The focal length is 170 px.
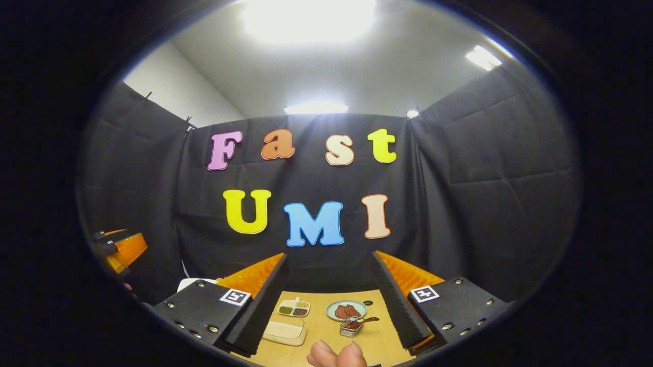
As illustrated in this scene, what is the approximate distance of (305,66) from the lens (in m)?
1.827

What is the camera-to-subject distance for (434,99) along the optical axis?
2.278m

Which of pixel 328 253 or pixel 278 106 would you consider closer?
pixel 328 253

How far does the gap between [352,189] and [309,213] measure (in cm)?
30.3

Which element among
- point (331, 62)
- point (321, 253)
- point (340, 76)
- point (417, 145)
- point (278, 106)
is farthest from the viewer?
point (278, 106)

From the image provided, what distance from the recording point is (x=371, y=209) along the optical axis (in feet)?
3.155

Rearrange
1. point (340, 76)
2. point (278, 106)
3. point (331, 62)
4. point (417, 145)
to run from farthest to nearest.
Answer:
point (278, 106) > point (340, 76) > point (331, 62) > point (417, 145)

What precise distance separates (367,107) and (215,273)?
3678 millimetres

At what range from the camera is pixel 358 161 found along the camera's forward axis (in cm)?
103.6

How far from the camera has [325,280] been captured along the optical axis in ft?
2.843

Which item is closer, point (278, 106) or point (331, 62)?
point (331, 62)

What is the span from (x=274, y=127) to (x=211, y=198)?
705mm

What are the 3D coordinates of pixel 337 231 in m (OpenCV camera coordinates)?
(0.054, 0.297, 0.930)

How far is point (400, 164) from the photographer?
1039mm

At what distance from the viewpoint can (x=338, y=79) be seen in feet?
7.085

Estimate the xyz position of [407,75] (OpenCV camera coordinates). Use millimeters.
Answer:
(1289, -2063, 1837)

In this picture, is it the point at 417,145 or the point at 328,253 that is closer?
the point at 328,253

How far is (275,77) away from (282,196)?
8.032 feet

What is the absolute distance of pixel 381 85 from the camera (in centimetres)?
221.5

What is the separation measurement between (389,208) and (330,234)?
1.331 ft

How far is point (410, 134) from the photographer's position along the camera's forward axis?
3.554 ft

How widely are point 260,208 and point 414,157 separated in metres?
1.083

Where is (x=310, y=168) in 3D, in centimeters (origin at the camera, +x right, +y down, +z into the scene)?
(-10.5, -12.7, 99.8)
